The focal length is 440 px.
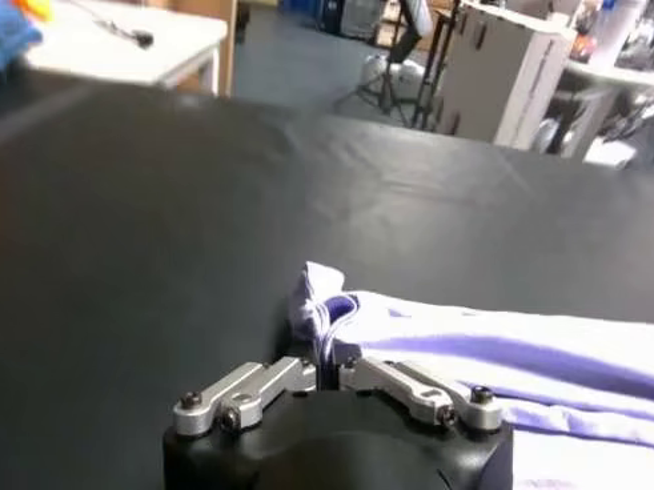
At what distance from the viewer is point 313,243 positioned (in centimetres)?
32.9

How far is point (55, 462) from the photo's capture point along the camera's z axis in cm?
16.8

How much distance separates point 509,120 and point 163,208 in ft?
3.781

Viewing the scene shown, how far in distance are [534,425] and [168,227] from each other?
0.865 feet

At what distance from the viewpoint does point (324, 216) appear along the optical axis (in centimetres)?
36.3

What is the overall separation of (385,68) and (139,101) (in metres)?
3.107

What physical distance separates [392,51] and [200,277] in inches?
147.28

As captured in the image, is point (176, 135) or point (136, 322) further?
point (176, 135)

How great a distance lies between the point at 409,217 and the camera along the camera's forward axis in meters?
0.385

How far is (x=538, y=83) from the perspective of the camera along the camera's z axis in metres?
1.187

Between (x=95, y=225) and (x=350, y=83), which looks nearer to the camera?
(x=95, y=225)

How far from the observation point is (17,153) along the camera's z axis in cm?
36.2

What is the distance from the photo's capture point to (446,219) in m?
0.394

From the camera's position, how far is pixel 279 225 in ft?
1.115

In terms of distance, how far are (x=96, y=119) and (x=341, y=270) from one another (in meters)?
0.327

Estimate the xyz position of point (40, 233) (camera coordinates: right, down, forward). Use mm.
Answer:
(-192, -8, 282)

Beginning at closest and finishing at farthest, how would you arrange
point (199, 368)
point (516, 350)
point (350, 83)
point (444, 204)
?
point (199, 368), point (516, 350), point (444, 204), point (350, 83)

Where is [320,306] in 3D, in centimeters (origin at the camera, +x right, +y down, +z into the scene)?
(-0.4, 3.6, 25.7)

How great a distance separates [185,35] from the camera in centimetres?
87.6

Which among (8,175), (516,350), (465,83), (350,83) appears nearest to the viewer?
(516,350)

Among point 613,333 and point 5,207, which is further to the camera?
point 5,207

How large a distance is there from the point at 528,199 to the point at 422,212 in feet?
0.445

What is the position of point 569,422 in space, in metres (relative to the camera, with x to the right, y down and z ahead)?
(0.133, 0.098, 0.245)
